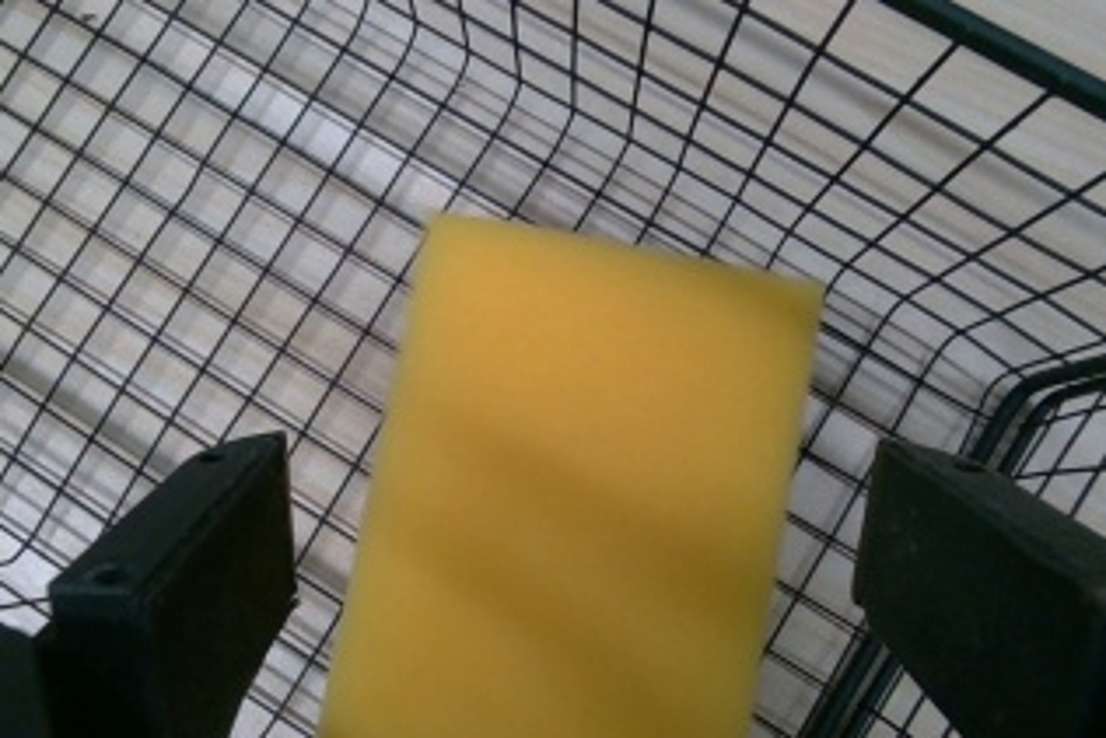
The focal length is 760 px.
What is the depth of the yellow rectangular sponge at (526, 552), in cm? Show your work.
Actual size ≈ 6.5 cm
Edge pixels: (365, 521), (764, 598)
Size in pixels = √((764 − 365)² + (598 − 521)²) = 406 px
Depth = focal length × actual size ÷ size in pixels = 760 × 6.5 ÷ 406 = 12.2 cm
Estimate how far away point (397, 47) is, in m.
0.171
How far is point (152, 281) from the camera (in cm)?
17.0
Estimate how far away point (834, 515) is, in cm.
15.6
